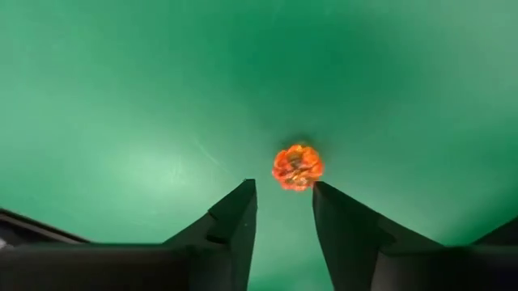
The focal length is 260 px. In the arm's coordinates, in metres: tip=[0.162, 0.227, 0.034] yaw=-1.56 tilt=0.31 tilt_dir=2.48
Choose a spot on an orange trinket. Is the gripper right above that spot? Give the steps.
Orange trinket: at (297, 166)
Going straight down, the gripper lands at: (287, 186)
Error right in the picture ≈ 0.003 m
Error up in the picture ≈ 0.010 m
Picture right, in the arm's axes = (cos(yaw), sin(yaw)) = (cos(-1.56), sin(-1.56)) = (0.011, -1.000)
Picture up, in the arm's axes = (-sin(yaw), cos(yaw)) = (1.000, 0.011)
Move = error right × picture right + error up × picture up = 0.003 × (0.011, -1.000) + 0.010 × (1.000, 0.011) = (0.010, -0.003) m
New position = tip + move = (0.162, 0.227) + (0.010, -0.003) = (0.172, 0.224) m
Distance to move = √(0.010² + (-0.003)²) = 0.010 m
Lined up (within 0.02 m)? 0.010 < 0.02, so yes
